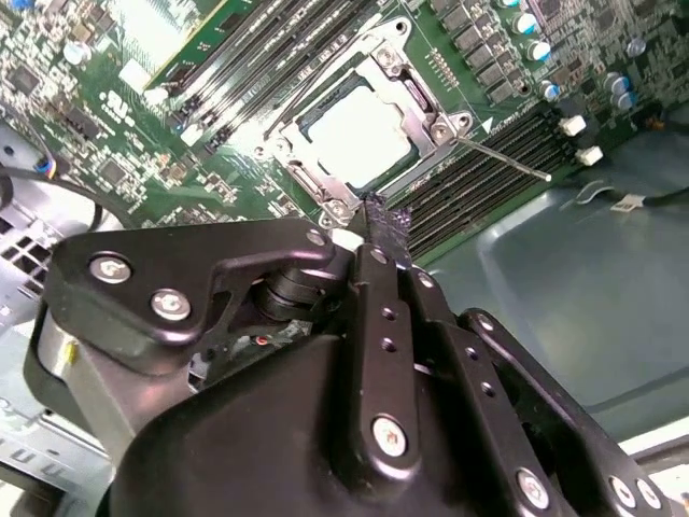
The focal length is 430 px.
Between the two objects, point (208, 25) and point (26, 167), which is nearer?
point (208, 25)

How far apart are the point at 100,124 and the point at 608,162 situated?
0.27m

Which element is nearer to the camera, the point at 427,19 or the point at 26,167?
the point at 427,19

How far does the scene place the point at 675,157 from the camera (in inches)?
7.68

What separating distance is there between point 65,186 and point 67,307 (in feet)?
0.68

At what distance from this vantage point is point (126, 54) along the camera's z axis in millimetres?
207

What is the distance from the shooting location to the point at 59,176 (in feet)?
0.79

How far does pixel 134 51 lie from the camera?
206mm

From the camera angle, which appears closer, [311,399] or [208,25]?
[311,399]

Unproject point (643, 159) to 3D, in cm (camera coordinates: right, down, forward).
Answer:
(14.8, -4.8, 20.8)

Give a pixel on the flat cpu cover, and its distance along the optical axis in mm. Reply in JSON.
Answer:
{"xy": [359, 138], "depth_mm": 219}

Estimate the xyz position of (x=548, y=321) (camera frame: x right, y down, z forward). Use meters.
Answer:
(0.089, 0.028, 0.184)

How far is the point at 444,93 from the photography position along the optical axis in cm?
21.3

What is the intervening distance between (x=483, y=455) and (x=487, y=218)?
198mm

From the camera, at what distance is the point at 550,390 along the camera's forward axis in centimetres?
9.9

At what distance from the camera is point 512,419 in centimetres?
7.8

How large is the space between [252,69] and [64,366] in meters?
0.17

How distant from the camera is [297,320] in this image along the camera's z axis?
0.12 meters
